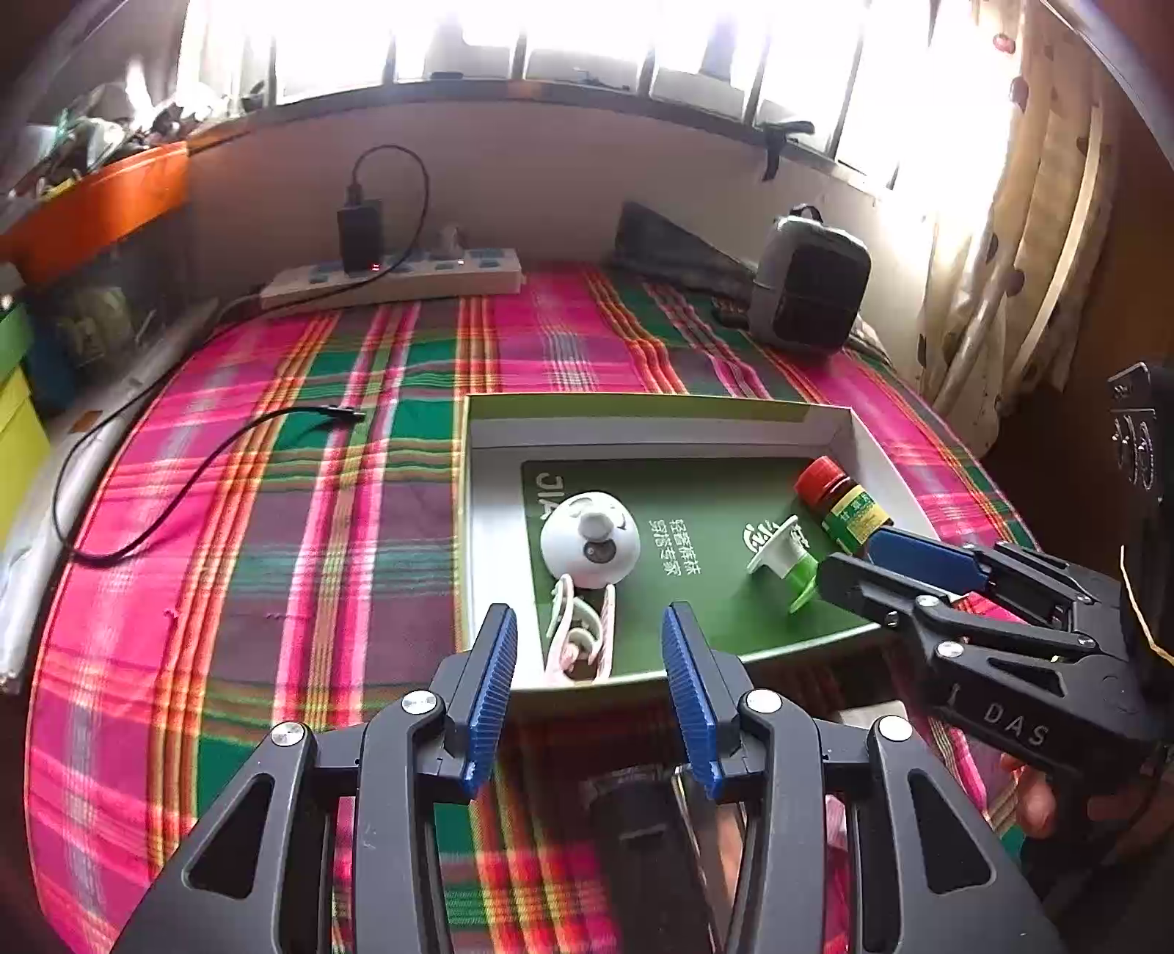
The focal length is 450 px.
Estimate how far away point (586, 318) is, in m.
0.37
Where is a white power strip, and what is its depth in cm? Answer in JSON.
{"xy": [483, 269], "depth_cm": 37.0}
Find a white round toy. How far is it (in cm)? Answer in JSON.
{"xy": [588, 541], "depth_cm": 18.0}
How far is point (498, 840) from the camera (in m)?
0.12
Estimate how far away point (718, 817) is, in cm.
11.2
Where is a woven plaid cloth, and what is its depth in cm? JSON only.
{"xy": [295, 588], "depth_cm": 16.5}
